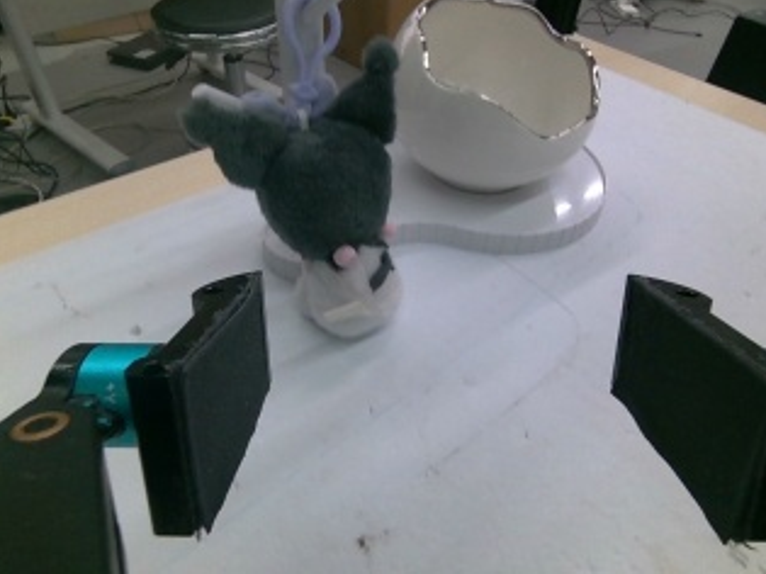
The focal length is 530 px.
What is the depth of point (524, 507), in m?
0.21
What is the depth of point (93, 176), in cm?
144.5
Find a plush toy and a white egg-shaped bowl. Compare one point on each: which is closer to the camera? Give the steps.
Plush toy: pixel (302, 156), depth ≈ 21.6 cm
White egg-shaped bowl: pixel (497, 81), depth ≈ 37.4 cm
Depths: 21.6 < 37.4
Closer to the camera: plush toy
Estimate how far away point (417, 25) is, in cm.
30.3
